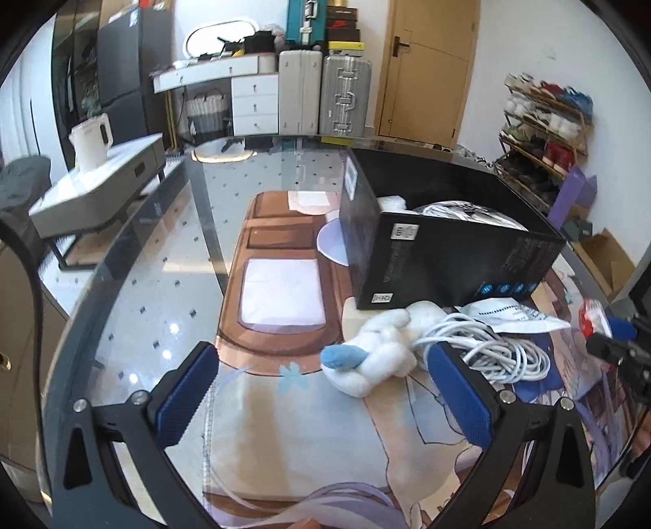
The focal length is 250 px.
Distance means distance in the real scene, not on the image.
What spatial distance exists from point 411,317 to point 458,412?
81mm

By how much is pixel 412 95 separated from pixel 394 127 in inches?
15.67

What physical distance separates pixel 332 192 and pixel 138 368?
0.265m

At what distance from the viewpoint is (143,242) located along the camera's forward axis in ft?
0.697

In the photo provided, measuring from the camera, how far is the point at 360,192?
0.154m

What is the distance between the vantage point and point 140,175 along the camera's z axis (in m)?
0.774

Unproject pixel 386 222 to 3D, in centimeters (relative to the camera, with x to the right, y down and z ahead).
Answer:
(3.1, -2.4, 12.2)

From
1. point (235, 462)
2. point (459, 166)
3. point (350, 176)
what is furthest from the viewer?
point (459, 166)

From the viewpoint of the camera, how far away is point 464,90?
5.687 ft

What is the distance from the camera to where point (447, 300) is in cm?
17.3

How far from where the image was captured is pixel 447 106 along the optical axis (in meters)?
1.891

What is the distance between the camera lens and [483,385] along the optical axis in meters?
0.067

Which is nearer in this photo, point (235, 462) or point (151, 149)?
point (235, 462)

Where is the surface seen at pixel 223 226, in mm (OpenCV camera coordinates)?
(-100, -44, 234)

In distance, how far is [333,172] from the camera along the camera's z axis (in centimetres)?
35.2

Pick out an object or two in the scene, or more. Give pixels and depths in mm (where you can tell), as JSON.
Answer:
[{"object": "printed mat", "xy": [285, 427], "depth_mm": 110}, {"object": "white kettle", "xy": [92, 138]}, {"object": "white printed pouch", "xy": [513, 313], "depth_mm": 140}, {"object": "box", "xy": [448, 252], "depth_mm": 137}, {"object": "shoe rack", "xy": [545, 134]}, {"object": "coiled white cable", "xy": [496, 346]}]

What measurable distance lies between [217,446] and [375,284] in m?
0.132

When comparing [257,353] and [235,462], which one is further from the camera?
[257,353]
